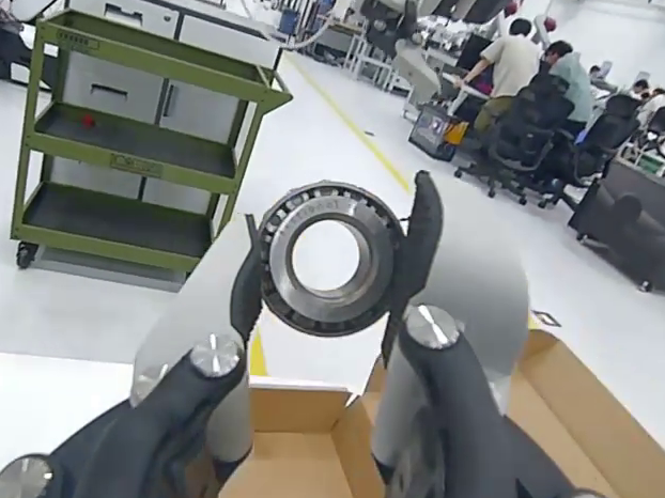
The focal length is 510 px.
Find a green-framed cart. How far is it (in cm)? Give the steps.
Pixel: (144, 134)
Endpoints: (130, 267), (167, 39)
Size in pixels = sqrt((167 - 130)^2 + (267 - 39)^2) = 231 px
Physical size ≈ 71.5 cm
Depth = focal length * physical size / size in pixels = 510 * 71.5 / 231 = 157.9 cm
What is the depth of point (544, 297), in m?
2.652
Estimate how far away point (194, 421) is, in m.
0.081
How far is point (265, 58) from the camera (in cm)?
162.6
